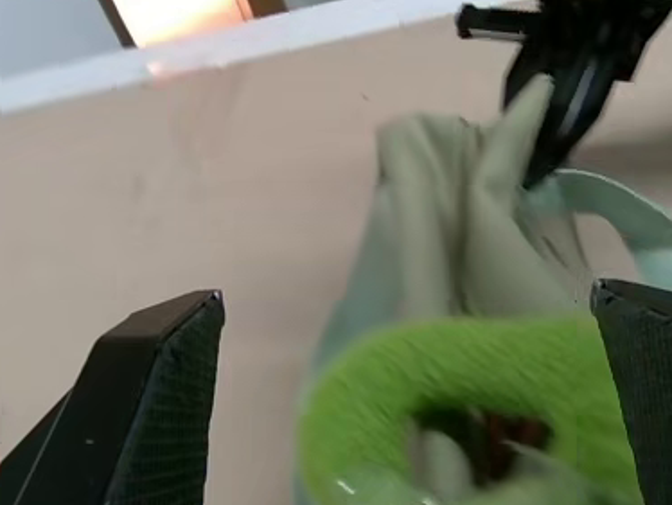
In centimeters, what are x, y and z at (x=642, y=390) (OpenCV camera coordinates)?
(3.7, 1.7, 8.5)

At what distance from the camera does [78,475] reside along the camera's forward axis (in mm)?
62

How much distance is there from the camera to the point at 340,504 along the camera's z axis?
0.13 m

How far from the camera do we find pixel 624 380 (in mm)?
91

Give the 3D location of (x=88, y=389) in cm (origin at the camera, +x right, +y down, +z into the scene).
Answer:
(-2.5, 1.4, 7.2)

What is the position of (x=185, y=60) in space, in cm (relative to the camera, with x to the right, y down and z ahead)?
(-14.3, -18.5, 68.9)

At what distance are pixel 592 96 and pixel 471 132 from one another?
4.8cm

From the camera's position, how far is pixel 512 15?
310 millimetres

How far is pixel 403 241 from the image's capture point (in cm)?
21.6

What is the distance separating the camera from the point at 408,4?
2.133ft

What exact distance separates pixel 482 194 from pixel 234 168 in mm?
325

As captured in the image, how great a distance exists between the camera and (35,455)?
65 mm

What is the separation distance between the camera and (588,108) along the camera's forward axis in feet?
0.84

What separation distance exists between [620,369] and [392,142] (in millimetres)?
160

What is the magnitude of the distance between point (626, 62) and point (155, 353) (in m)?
0.25

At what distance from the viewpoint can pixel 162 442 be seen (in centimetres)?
7.2
